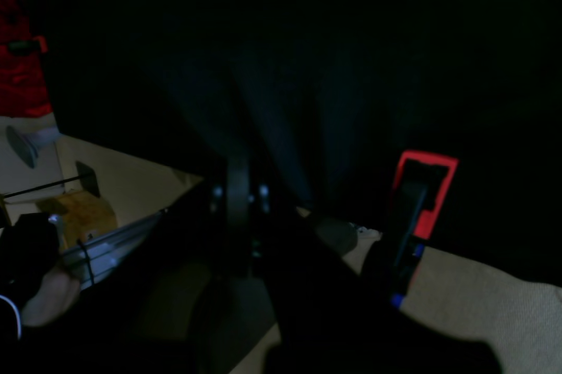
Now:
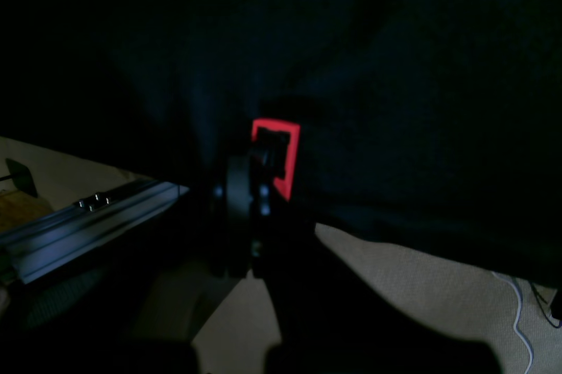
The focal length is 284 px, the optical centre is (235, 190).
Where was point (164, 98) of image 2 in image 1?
[291, 124]
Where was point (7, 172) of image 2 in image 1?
[76, 173]
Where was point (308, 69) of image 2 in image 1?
[475, 107]
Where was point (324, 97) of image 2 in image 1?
[491, 135]
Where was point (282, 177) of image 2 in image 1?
[430, 209]
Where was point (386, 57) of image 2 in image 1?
out of view
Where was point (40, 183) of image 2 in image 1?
[103, 185]
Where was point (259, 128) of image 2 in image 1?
[407, 160]
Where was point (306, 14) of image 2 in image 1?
[480, 56]
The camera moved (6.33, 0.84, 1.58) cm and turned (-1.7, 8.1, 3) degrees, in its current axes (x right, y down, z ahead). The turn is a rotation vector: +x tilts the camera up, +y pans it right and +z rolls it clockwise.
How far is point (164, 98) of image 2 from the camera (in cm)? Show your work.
In image 1: (291, 124)
Lens distortion: small
With the camera's turn undone = (291, 124) rotated by (1.7, -8.1, -3) degrees = (247, 114)
Disparity in x = 247 − 164 = 83 px
Pixels from centre = 247 − 235 = 12 px
Depth = (focal length × move right − pixels from centre × move ahead) / disparity = (284 × 6.33 − 12 × 1.58) / 83 = (1797.72 − 18.96) / 83 = 1778.76 / 83 = 21.4 cm
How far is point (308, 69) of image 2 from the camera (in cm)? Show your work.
In image 1: (475, 107)
Lens distortion: small
With the camera's turn undone = (475, 107) rotated by (1.7, -8.1, -3) degrees = (411, 96)
Disparity in x = 411 − 308 = 103 px
Pixels from centre = 411 − 235 = 176 px
Depth = (focal length × move right − pixels from centre × move ahead) / disparity = (284 × 6.33 − 176 × 1.58) / 103 = (1797.72 − 278.08) / 103 = 1519.64 / 103 = 14.8 cm
